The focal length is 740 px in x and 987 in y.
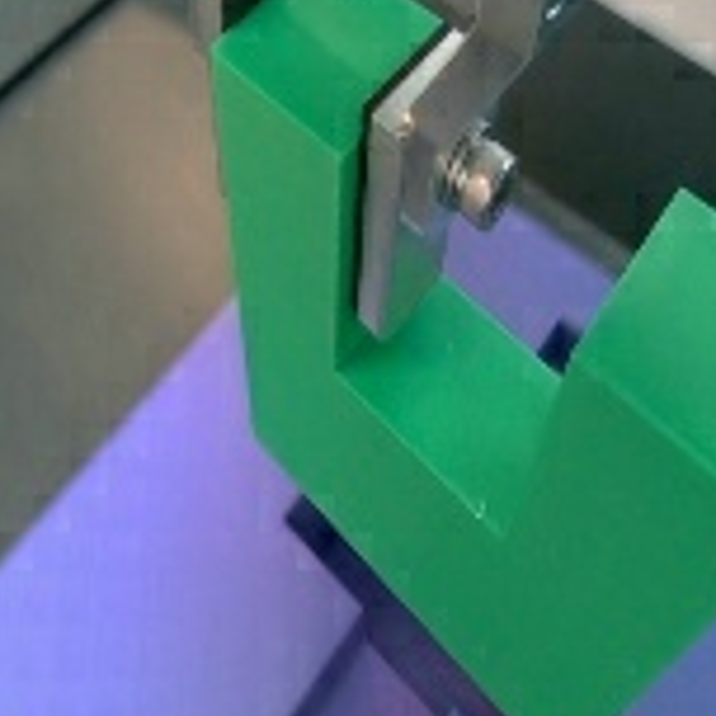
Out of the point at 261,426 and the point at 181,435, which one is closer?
the point at 261,426

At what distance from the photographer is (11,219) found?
0.372 m

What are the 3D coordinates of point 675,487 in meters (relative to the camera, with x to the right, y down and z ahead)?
(0.042, 0.013, 0.102)

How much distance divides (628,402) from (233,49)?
0.078m

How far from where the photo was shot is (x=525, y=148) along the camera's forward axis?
1.235 feet

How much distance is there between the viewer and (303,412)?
173 millimetres

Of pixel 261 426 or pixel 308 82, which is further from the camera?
pixel 261 426

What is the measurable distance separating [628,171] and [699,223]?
0.858ft

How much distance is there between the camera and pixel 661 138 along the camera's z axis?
361mm

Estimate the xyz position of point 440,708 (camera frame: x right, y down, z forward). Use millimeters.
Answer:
(26, 85, 239)

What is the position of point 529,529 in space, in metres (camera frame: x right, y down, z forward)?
(0.030, 0.023, 0.133)

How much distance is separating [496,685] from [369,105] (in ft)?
0.351

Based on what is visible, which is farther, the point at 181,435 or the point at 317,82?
the point at 181,435

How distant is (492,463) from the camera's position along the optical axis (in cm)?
14.6

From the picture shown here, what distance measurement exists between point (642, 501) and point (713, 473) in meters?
0.013

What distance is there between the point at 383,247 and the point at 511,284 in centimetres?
15.6

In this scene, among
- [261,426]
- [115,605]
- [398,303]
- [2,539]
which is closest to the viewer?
[398,303]

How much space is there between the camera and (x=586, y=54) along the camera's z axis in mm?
385

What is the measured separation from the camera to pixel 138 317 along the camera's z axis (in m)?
0.341

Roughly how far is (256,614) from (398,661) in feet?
0.168

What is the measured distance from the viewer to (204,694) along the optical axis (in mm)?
212

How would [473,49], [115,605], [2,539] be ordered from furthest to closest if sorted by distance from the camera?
[2,539], [115,605], [473,49]

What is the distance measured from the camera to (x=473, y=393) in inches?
6.07
